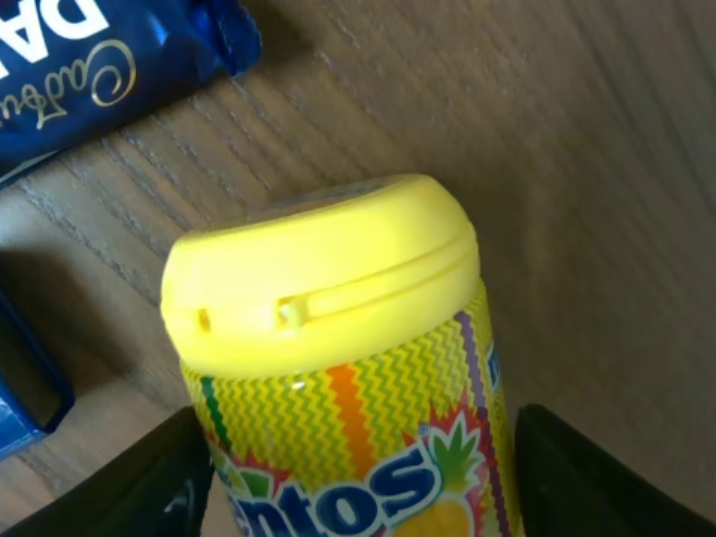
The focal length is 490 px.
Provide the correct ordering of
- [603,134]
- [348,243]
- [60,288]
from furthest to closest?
1. [603,134]
2. [60,288]
3. [348,243]

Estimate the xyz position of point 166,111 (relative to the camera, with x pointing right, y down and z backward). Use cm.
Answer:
(-4.3, -3.5, -10.7)

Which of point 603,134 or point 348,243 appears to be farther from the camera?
point 603,134

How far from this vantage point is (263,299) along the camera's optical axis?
65 millimetres

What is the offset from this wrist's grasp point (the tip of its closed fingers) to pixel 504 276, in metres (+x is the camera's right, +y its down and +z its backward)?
(0.041, -0.032, -0.038)

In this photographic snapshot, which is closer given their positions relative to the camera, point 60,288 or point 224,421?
point 224,421

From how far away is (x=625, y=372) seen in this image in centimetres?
14.8

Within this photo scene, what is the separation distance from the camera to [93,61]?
0.087 m

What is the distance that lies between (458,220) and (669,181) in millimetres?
99

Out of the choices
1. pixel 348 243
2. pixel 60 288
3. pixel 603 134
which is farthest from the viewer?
pixel 603 134

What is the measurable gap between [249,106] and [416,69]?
0.041m

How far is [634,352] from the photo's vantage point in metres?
0.147

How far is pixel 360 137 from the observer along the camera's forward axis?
0.386 feet

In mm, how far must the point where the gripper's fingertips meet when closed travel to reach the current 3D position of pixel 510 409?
65

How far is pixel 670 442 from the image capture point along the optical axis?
0.157 m

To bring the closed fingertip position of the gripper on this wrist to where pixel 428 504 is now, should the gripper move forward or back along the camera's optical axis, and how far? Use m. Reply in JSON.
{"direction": "back", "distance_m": 0.022}

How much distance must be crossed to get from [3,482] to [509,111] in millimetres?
155

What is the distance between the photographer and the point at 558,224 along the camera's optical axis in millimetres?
133

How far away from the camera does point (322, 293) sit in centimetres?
6.5

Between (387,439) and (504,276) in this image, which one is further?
(504,276)

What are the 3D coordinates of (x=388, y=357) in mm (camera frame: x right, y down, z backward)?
(4, 12, -68)

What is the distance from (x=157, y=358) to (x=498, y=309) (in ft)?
0.295

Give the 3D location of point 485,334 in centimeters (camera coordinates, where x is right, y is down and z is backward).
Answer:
(2.1, 1.1, -8.0)

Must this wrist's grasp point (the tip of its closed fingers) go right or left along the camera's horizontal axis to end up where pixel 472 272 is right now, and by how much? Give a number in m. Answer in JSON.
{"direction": "right", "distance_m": 0.019}

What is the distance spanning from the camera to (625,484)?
63 mm

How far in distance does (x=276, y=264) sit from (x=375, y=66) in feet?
0.231

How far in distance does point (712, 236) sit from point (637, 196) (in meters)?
0.031
